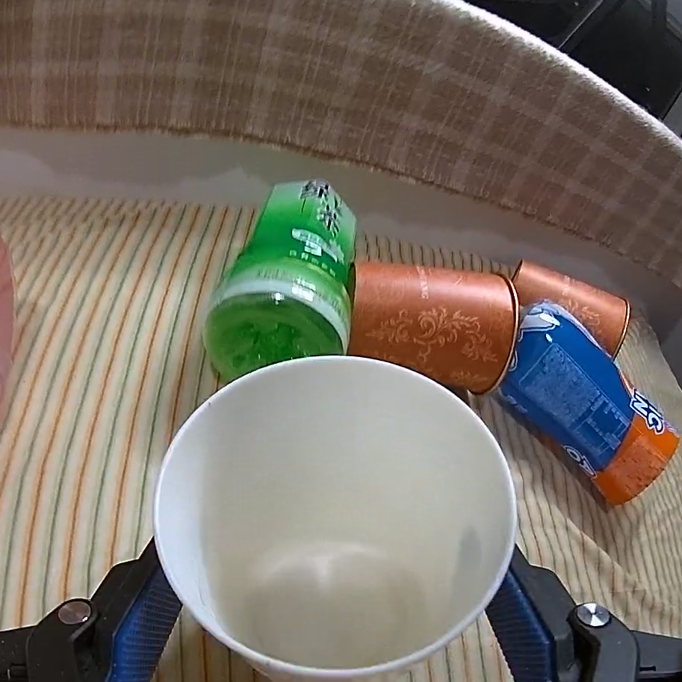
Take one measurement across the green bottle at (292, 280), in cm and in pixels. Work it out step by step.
True size ~ 5.5 cm
Opposite edges: (224, 277), (347, 284)
Size in the image = sqrt((347 - 224)**2 + (284 - 277)**2) = 123 px
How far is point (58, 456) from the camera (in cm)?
17.4
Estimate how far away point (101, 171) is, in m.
0.258
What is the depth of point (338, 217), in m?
0.244
